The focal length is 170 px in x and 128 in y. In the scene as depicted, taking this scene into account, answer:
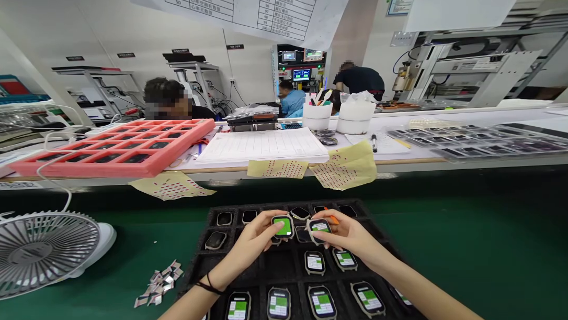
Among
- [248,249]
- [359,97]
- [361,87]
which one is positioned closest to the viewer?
[248,249]

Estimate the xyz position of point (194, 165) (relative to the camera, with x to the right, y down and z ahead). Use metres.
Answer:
(-0.195, 0.016, 0.347)

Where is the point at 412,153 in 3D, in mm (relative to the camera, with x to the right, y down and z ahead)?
(285, -21, 397)

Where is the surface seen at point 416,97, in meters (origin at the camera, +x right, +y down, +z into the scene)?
(0.988, -0.623, 1.315)

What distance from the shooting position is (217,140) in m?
0.463

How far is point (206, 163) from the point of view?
350 millimetres

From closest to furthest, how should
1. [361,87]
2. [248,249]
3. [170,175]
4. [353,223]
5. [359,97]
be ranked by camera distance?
[248,249] < [353,223] < [170,175] < [359,97] < [361,87]

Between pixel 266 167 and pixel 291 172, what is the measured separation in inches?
2.27

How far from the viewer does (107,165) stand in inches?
11.49

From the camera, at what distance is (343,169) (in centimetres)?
36.9

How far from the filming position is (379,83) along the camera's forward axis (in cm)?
182.7

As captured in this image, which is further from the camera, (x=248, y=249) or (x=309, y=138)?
(x=309, y=138)

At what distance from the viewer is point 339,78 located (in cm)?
196.2

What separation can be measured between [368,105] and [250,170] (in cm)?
37.7

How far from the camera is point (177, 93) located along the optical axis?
88.8 cm

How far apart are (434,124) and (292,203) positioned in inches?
21.76

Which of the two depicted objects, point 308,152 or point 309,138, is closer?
point 308,152

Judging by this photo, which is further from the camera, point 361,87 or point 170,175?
point 361,87

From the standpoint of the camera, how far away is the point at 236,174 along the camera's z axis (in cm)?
36.3

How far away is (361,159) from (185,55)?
2.354 metres

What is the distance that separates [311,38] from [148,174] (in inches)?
15.62

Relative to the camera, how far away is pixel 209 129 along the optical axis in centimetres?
54.3

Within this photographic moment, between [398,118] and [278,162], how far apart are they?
0.587 meters
